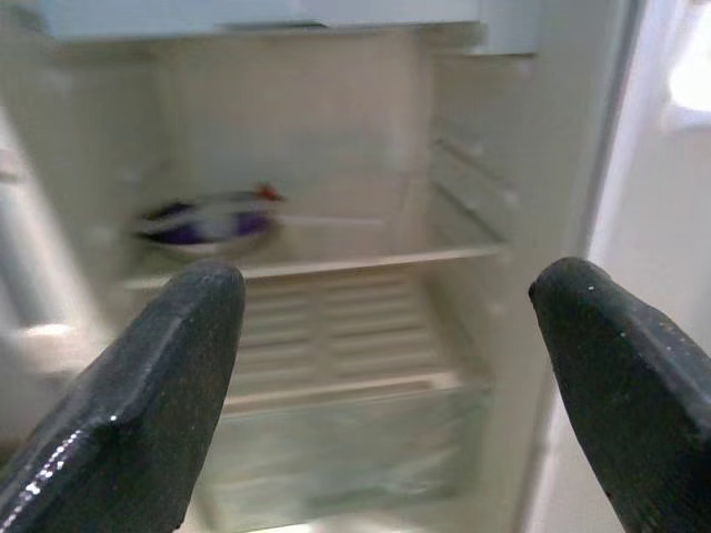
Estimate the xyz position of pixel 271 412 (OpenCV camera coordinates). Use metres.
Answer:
(-0.092, 0.167, 0.497)

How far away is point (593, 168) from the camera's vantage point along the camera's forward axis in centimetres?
30.9

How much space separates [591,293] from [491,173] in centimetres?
39.4

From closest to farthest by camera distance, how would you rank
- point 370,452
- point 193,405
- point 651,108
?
point 193,405 → point 651,108 → point 370,452

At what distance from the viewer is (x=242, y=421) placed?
1.637 feet

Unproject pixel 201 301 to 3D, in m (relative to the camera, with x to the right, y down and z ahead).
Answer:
(-0.026, 0.007, 0.076)

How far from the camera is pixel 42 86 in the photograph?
35.1 cm

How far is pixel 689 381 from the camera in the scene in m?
0.060

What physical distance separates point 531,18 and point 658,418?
36.4cm

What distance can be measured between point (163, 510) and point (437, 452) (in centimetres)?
57.1

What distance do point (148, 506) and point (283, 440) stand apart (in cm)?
50.1

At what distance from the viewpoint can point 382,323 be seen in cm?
59.0

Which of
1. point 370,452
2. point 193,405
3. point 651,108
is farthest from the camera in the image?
point 370,452

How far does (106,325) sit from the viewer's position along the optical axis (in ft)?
1.318

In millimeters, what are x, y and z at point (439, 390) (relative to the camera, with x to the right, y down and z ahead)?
(95, 146, 508)

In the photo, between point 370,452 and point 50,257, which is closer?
point 50,257

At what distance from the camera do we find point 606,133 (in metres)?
0.296

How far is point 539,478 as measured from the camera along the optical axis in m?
0.426

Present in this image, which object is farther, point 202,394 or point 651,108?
point 651,108

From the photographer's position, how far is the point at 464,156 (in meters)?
0.509

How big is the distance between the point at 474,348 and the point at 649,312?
18.62 inches

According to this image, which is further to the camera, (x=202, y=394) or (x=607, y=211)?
(x=607, y=211)

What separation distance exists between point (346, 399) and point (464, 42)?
372 millimetres
